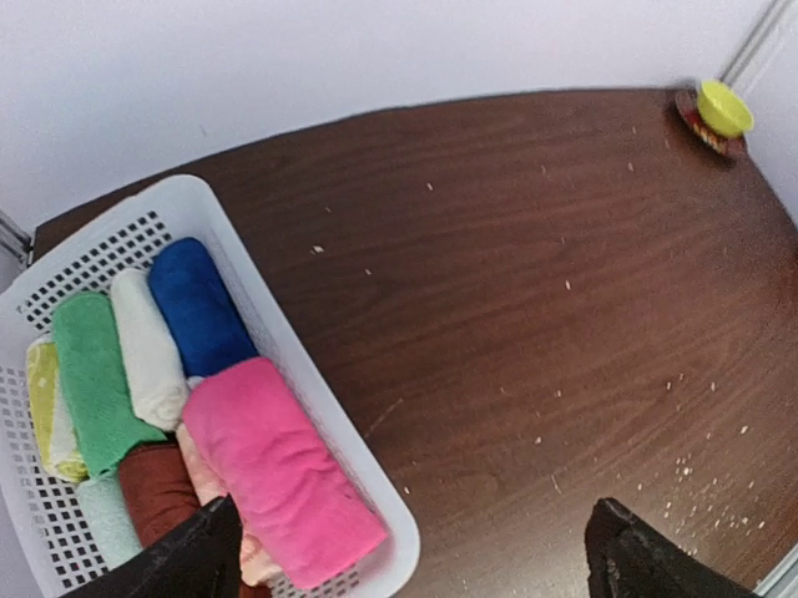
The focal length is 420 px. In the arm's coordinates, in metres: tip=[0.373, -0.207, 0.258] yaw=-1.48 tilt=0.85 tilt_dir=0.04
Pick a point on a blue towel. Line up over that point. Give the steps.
Blue towel: pixel (195, 304)
Where the gripper would land: (399, 507)
Offset right in the image ≈ -0.162 m
Offset up in the image ≈ 0.138 m
Image right, in the arm's axes = (cos(yaw), sin(yaw)) = (cos(-1.48), sin(-1.48)) = (0.091, -0.996)
Image up, in the arm's axes = (-sin(yaw), cos(yaw)) = (0.996, 0.091)
Move = offset right * image right + offset up * image up = -0.162 * (0.091, -0.996) + 0.138 * (0.996, 0.091) = (0.123, 0.174) m
Target = tip + move = (0.373, -0.207) + (0.123, 0.174) = (0.496, -0.033) m
Length of the move = sqrt(0.123^2 + 0.174^2) = 0.213 m
Lined up before moving (within 0.02 m)? 0.213 >= 0.02, so no
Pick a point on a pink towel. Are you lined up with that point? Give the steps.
Pink towel: pixel (258, 567)
Where the gripper would land: (399, 507)
Offset right in the image ≈ -0.091 m
Offset up in the image ≈ -0.049 m
Image right, in the arm's axes = (cos(yaw), sin(yaw)) = (cos(-1.48), sin(-1.48)) = (0.091, -0.996)
Image up, in the arm's axes = (-sin(yaw), cos(yaw)) = (0.996, 0.091)
Move = offset right * image right + offset up * image up = -0.091 * (0.091, -0.996) + (-0.049) * (0.996, 0.091) = (-0.057, 0.086) m
Target = tip + move = (0.373, -0.207) + (-0.057, 0.086) = (0.316, -0.121) m
Length of the move = sqrt((-0.057)^2 + 0.086^2) = 0.103 m
Lined up (within 0.02 m)? 0.103 >= 0.02, so no
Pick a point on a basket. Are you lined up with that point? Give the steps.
Basket: pixel (178, 208)
Where the gripper would land: (399, 507)
Offset right in the image ≈ -0.191 m
Offset up in the image ≈ 0.218 m
Image right, in the arm's axes = (cos(yaw), sin(yaw)) = (cos(-1.48), sin(-1.48)) = (0.091, -0.996)
Image up, in the arm's axes = (-sin(yaw), cos(yaw)) = (0.996, 0.091)
Move = offset right * image right + offset up * image up = -0.191 * (0.091, -0.996) + 0.218 * (0.996, 0.091) = (0.200, 0.210) m
Target = tip + move = (0.373, -0.207) + (0.200, 0.210) = (0.573, 0.003) m
Length of the move = sqrt(0.200^2 + 0.210^2) = 0.290 m
Lined up (within 0.02 m)? 0.290 >= 0.02, so no
